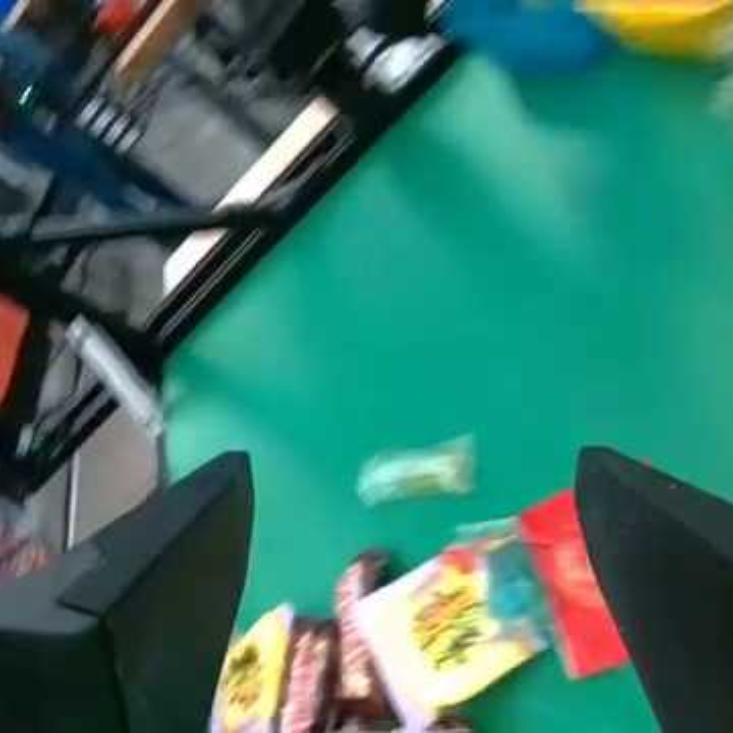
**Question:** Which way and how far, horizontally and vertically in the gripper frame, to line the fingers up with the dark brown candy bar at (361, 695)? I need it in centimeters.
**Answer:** 0.8 cm to the left, 23.9 cm down.

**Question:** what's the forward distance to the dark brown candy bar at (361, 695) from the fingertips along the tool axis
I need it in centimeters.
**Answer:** Approximately 17.8 cm.

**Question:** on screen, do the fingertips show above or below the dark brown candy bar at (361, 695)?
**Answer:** Above.

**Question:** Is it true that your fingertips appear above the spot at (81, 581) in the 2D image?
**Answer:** Yes.

